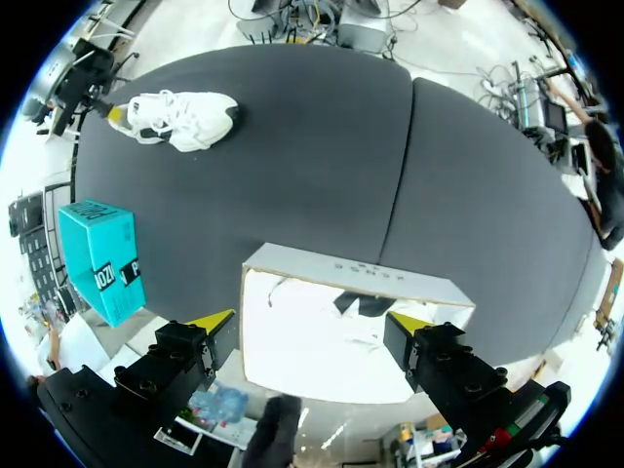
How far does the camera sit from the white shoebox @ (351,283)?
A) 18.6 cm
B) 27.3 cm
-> B)
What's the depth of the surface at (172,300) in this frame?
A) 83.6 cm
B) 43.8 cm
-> B)
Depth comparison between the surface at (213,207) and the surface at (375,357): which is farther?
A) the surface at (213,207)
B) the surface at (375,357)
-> A)
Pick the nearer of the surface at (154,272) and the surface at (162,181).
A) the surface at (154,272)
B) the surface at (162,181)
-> B)
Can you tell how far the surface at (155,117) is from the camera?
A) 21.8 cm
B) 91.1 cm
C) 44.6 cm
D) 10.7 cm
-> A)
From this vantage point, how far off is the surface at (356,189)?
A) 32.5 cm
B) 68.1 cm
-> A)
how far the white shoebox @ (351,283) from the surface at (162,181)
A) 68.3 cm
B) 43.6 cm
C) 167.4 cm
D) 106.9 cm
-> B)
